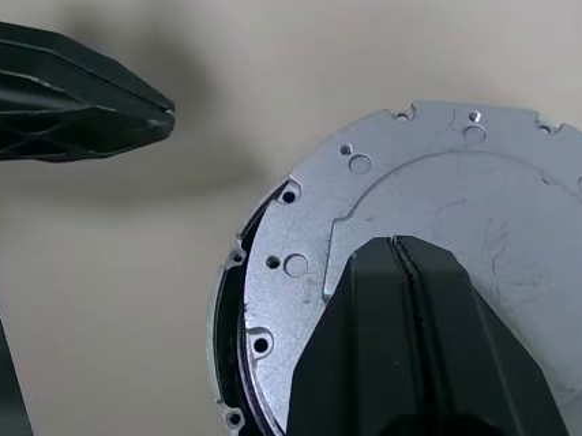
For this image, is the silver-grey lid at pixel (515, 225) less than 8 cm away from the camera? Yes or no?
no
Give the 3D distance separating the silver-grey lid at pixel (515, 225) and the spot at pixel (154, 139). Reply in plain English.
8.5 cm
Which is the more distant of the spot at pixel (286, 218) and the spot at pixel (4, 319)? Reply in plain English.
Looks like the spot at pixel (4, 319).
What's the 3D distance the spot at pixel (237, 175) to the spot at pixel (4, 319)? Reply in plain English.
Somewhere around 7.4 cm.
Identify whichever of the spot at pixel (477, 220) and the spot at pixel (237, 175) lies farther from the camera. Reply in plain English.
The spot at pixel (237, 175) is more distant.
